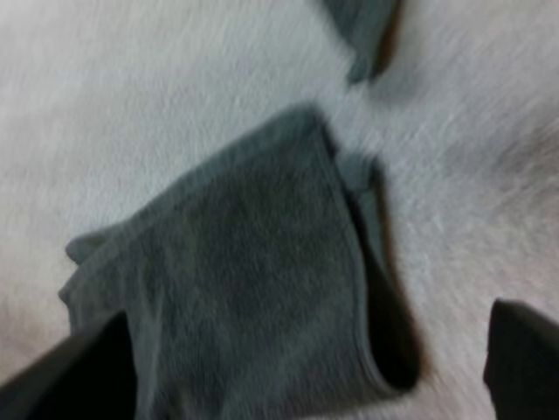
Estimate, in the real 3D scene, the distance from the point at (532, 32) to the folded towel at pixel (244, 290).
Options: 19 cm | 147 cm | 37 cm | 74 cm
19 cm
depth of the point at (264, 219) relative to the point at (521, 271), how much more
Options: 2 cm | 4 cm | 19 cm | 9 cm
9 cm
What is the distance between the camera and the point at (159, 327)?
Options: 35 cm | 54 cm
35 cm
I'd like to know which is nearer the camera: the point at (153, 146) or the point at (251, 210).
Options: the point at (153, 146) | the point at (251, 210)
the point at (251, 210)
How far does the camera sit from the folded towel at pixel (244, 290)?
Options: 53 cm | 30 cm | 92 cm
30 cm
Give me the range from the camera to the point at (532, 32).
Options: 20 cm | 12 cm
20 cm
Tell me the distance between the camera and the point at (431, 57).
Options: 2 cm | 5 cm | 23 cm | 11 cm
23 cm
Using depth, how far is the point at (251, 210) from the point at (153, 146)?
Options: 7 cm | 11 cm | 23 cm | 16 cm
11 cm
